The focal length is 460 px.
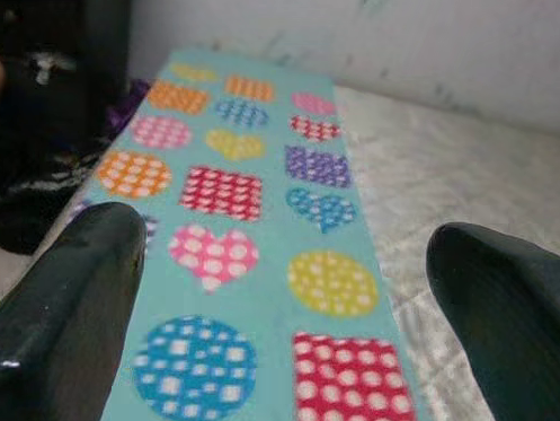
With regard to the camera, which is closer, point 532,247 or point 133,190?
point 532,247

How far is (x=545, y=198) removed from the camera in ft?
3.565

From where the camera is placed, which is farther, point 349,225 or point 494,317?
point 349,225

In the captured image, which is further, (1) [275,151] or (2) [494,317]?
(1) [275,151]

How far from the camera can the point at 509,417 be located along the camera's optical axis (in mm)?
76

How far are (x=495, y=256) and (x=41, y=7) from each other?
1.124 meters

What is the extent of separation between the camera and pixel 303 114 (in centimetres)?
114.0

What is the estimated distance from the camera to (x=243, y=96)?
1135 millimetres

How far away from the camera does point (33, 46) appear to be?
1.007 metres

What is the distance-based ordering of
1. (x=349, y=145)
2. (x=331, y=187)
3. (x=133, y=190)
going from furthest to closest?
(x=349, y=145), (x=331, y=187), (x=133, y=190)

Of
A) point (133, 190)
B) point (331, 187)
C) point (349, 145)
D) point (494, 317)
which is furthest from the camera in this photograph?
point (349, 145)

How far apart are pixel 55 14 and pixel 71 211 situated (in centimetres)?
57.4

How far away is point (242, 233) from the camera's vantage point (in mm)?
697

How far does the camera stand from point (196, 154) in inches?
33.70

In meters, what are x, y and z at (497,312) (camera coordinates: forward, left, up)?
(0.079, -0.037, -0.017)

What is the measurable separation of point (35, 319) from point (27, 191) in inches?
45.02

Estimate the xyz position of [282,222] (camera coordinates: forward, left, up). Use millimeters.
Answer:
(744, -3, -20)

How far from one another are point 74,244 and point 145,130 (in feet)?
2.772

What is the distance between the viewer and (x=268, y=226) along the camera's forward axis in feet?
2.384

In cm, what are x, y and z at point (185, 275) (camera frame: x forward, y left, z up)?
(59.5, 12.4, -8.5)

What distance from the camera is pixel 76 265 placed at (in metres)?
0.070

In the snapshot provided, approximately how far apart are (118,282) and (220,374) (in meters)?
0.439

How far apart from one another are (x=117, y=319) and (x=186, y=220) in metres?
0.617
